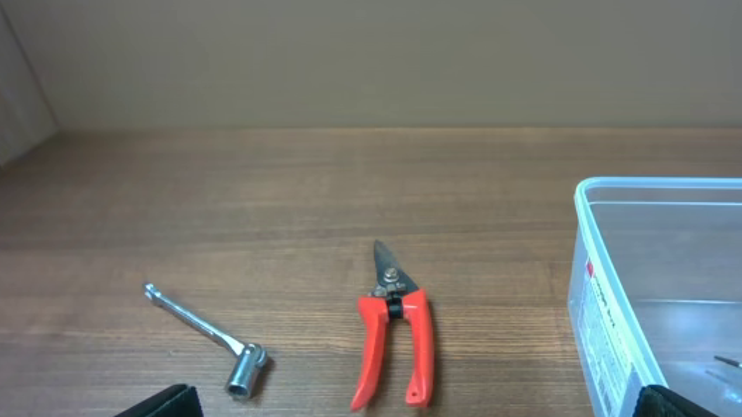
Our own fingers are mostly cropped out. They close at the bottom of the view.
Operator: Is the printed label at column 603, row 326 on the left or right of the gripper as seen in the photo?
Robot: Right!
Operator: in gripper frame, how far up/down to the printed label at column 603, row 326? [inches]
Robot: Move the gripper 2.4 in down.
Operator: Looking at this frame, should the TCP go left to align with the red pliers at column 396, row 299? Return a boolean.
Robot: true
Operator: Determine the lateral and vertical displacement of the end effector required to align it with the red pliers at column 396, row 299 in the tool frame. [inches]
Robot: Move the gripper 0.7 in left and 4.4 in down.
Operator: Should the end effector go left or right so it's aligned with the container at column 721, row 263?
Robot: Right, as far as I can tell.
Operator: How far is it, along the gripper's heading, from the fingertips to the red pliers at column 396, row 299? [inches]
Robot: Still 8.5 in.
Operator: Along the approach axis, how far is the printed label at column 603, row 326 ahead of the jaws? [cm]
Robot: 11.1 cm along the approach axis.
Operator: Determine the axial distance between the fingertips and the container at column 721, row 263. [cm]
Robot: Estimated 20.4 cm.
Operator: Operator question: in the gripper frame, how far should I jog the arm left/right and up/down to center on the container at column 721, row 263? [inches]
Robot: In the tool frame, pointing the fingers straight at the container at column 721, row 263 calls for a shift of 8.1 in right and 3.0 in down.
